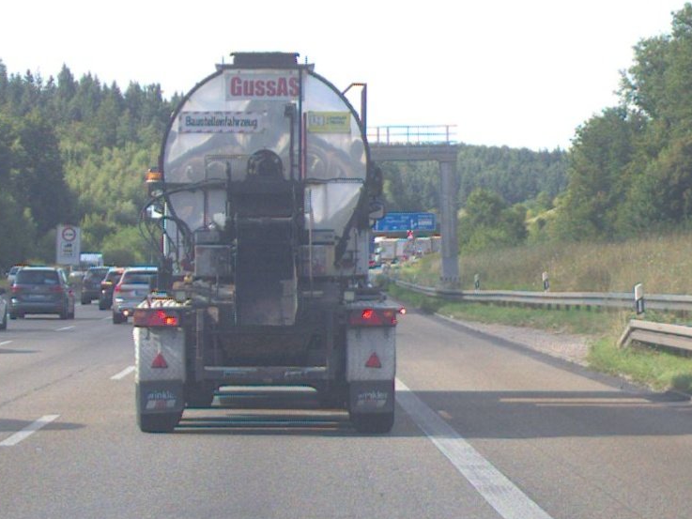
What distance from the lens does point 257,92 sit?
98.4 ft

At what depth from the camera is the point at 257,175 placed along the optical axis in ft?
98.7

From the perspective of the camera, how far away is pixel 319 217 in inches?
1178

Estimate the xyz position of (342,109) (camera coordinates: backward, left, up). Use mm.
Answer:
(-30173, 38, 1401)

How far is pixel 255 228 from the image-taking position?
30120 mm

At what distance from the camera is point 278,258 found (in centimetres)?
3006

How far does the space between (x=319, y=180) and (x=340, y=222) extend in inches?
17.4

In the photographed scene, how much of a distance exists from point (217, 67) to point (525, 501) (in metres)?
10.0

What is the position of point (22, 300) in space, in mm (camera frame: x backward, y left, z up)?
(-79174, 7981, -1021)

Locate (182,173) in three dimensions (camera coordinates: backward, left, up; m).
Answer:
(-35.12, 1.79, 0.94)

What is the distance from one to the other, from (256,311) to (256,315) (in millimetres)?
50

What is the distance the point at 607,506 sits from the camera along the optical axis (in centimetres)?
2081

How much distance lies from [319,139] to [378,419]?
2.66 m

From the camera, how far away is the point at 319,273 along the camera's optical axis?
2983 centimetres

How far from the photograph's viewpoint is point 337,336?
29.7 meters

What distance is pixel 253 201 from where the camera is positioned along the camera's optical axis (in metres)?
30.1

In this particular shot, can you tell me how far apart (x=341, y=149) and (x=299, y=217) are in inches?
29.7
